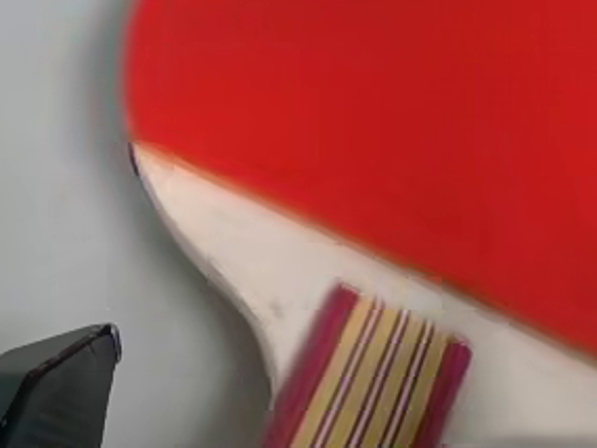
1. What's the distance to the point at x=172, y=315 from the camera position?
166 millimeters
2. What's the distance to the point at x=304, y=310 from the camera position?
151 millimeters
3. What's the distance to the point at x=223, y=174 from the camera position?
160 millimeters
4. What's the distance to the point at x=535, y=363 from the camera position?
153 millimeters
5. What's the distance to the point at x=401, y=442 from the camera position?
140 millimeters
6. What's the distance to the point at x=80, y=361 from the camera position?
89 millimeters
